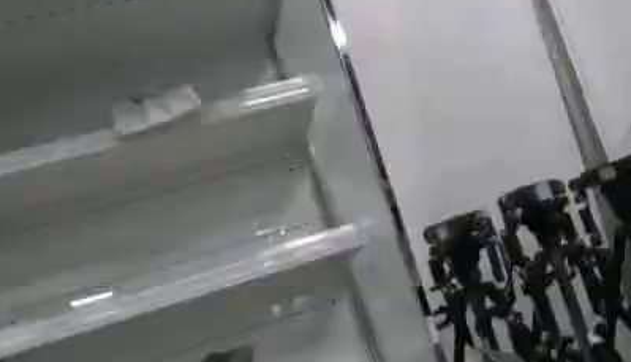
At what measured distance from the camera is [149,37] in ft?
4.60

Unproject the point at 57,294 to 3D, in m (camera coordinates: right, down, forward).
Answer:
(-0.648, 0.287, 1.303)

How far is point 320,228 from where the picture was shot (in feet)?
4.83

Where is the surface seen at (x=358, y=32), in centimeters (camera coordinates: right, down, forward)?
(14.6, -50.1, 182.6)

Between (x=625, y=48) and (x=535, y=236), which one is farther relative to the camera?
(x=625, y=48)

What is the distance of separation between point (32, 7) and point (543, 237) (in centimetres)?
132.8

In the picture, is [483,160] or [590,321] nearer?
[590,321]

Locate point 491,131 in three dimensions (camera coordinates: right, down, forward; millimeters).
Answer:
(616, -169, 1838)

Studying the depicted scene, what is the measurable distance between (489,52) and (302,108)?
0.99 m

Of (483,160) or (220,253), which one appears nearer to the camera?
(220,253)

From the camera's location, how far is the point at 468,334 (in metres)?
1.25

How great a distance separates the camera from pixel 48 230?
1.34 meters

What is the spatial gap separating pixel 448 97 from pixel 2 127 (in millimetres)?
1365

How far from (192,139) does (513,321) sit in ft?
2.66

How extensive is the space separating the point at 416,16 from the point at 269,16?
642mm

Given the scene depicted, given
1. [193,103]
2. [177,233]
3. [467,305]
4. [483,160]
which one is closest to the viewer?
[193,103]

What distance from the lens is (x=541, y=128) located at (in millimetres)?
1881

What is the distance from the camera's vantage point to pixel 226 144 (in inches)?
50.10

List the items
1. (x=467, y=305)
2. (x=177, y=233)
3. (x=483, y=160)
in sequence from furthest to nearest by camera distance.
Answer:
(x=483, y=160) → (x=177, y=233) → (x=467, y=305)

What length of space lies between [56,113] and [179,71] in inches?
13.77

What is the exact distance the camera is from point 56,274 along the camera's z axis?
131.6 centimetres

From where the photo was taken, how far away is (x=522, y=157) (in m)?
1.84

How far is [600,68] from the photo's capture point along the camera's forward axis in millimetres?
1964
